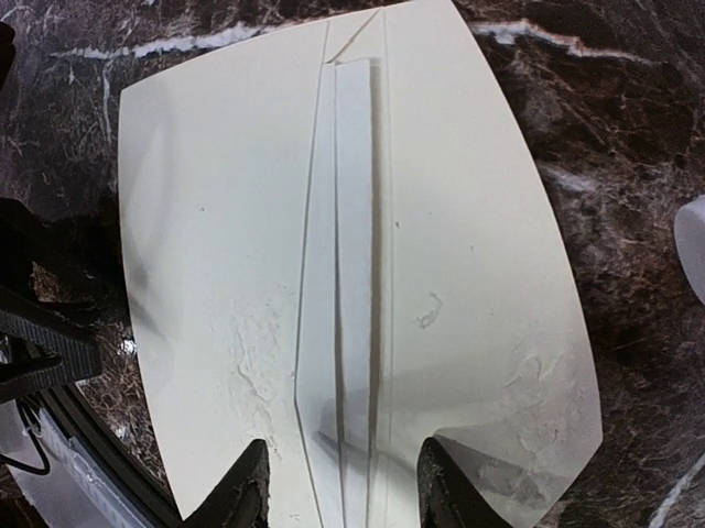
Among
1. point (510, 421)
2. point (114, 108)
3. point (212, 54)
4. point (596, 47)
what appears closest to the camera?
point (596, 47)

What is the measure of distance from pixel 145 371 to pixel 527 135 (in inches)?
6.32

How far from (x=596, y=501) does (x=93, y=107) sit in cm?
24.4

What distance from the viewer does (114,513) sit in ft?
0.663

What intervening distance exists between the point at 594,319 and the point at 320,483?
0.317 ft

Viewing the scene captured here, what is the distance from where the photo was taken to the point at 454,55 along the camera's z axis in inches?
3.02

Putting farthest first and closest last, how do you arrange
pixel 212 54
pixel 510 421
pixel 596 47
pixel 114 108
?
pixel 114 108, pixel 212 54, pixel 510 421, pixel 596 47

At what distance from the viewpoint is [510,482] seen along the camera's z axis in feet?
0.283

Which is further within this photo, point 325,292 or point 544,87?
point 325,292

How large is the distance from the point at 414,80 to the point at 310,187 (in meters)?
0.038

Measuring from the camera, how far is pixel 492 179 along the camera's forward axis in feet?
0.256

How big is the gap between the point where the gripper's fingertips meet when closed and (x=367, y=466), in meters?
0.015

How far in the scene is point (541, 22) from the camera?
0.222 ft

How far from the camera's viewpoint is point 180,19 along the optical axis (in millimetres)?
111

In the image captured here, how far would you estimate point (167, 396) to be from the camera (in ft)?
0.452

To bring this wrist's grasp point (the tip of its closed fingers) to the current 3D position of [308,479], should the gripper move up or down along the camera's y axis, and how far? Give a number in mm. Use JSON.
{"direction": "down", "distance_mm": 20}

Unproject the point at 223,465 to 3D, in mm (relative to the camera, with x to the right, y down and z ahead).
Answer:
(-47, 80, 131)

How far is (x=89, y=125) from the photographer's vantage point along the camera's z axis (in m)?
0.141

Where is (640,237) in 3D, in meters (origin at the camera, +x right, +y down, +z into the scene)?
(0.068, -0.006, 0.067)

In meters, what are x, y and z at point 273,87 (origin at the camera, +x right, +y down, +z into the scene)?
(-0.019, -0.050, 0.097)

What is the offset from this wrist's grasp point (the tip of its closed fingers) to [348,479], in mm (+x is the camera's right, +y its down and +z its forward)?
(2, 16, 13)

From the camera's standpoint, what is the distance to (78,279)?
0.429ft

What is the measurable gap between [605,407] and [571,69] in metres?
0.082

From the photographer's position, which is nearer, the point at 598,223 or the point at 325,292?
the point at 598,223

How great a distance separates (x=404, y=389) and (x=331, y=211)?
5.0cm

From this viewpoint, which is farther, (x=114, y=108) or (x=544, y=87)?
(x=114, y=108)

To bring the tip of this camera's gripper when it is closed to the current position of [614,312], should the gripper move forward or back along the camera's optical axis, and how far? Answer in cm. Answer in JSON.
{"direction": "back", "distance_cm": 2.2}
